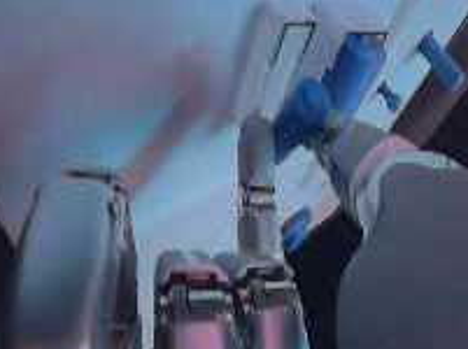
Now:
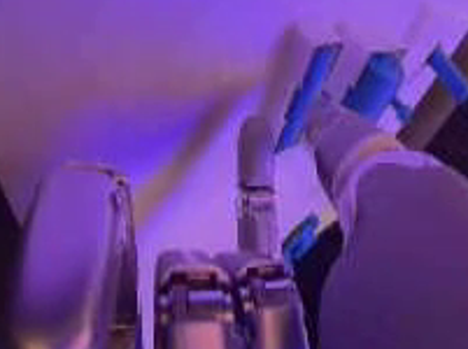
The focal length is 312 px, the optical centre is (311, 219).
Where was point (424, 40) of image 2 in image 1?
[413, 26]
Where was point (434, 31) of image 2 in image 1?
[424, 18]
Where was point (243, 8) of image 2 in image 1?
out of view
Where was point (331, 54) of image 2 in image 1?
[303, 33]
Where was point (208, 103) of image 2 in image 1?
[177, 90]
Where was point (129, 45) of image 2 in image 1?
[88, 31]
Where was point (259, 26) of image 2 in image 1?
[227, 9]
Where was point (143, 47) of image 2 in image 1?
[103, 33]
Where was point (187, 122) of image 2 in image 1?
[156, 109]
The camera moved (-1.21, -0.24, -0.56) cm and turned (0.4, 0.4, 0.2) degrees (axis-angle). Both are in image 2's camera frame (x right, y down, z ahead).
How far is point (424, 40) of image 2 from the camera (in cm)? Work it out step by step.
Same point in image 1: (413, 26)
Lens distortion: too large to triangulate
Depth ≈ 22.1 cm
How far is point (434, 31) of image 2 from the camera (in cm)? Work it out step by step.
Same point in image 1: (424, 18)
Lens distortion: too large to triangulate
Depth ≈ 22.3 cm
